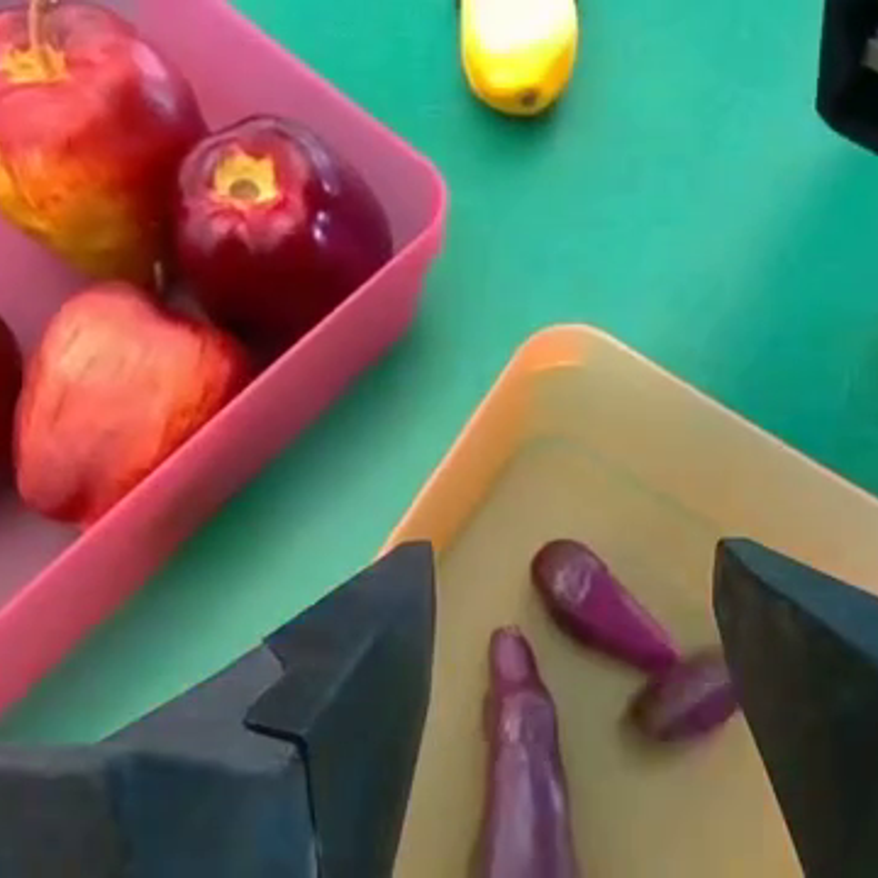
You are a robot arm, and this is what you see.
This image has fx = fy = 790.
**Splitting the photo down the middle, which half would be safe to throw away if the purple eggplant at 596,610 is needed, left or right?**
left

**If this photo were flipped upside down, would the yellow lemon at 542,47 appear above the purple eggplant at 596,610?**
no

